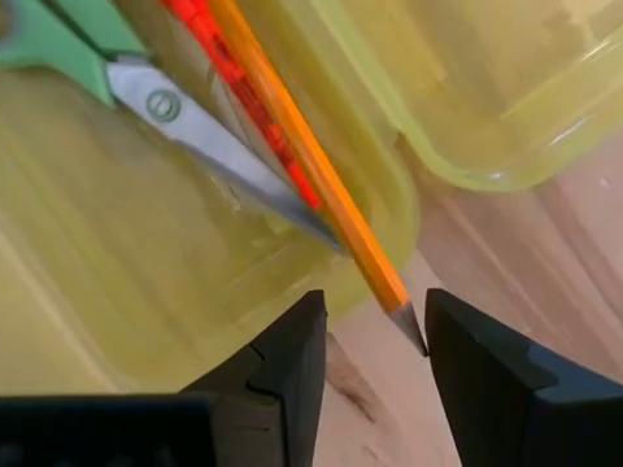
Input: Please tell me the depth of pixel (303, 286) as seen from the camera.
Output: About 154 mm.
Input: Depth reading at pixel (94, 391)?
Output: I'd estimate 169 mm.
Input: Give me the depth of pixel (497, 166).
Output: The camera is 143 mm from pixel (497, 166).
Input: depth of pixel (214, 267)
Output: 158 mm from the camera.
Input: Give me the range from the camera to pixel (447, 244).
Output: Maybe 147 mm.
Input: depth of pixel (589, 135)
Output: 138 mm or so.
Input: From the camera, how far is pixel (521, 293)?
Output: 146 mm.
